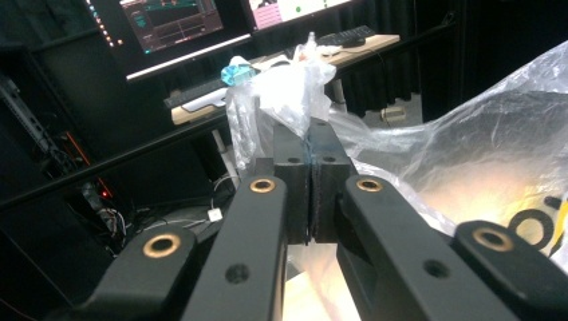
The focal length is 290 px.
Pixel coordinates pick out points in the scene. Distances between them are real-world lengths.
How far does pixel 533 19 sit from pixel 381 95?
1.162 m

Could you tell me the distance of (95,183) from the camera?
1594mm

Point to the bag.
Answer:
(470, 149)

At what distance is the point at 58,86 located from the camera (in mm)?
1442

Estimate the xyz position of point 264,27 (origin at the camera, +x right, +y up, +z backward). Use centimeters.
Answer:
(-9.5, 63.8, -138.0)

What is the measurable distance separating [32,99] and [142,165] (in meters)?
0.578

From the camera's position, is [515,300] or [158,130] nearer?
[515,300]

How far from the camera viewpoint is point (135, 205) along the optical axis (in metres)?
1.741

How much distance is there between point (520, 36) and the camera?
111.7 cm

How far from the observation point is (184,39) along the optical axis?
127.2 cm

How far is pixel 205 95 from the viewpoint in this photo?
1.170m

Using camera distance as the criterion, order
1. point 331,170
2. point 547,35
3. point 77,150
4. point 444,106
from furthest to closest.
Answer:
point 77,150, point 444,106, point 547,35, point 331,170

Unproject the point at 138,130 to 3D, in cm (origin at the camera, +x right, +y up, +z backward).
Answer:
(-82.2, 17.4, -163.1)

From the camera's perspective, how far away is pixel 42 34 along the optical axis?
4.565 ft

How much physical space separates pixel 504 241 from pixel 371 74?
2234 mm

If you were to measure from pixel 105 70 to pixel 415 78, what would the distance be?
6.683 ft

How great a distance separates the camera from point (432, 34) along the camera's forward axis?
1.113 metres

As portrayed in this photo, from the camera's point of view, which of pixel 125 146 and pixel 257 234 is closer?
pixel 257 234
